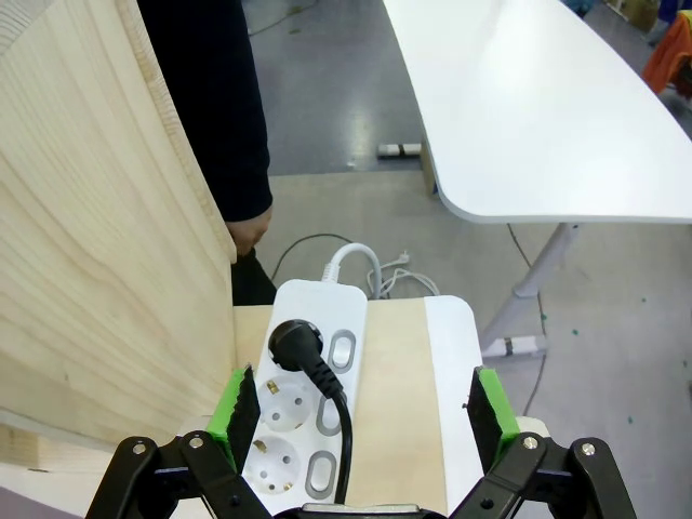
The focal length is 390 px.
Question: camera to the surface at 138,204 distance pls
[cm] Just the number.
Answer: 17.1

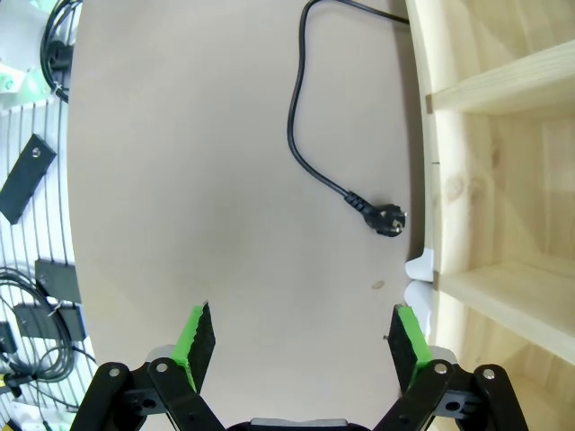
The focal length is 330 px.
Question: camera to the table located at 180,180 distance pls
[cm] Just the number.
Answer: 32.9

